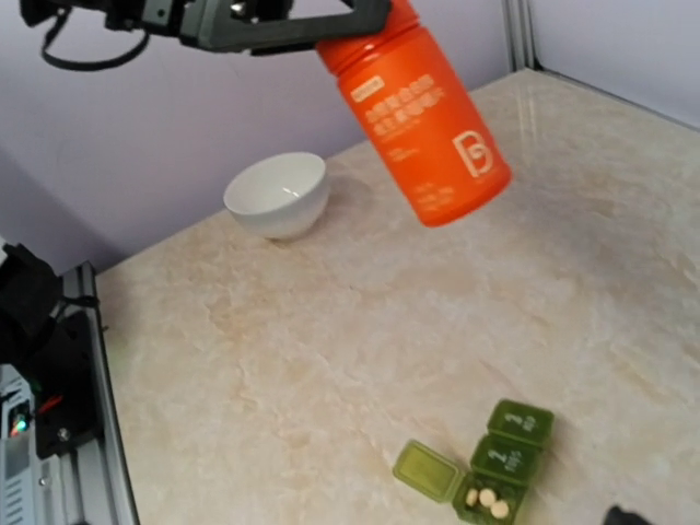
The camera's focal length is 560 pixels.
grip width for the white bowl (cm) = 11.4
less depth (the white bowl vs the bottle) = bottle
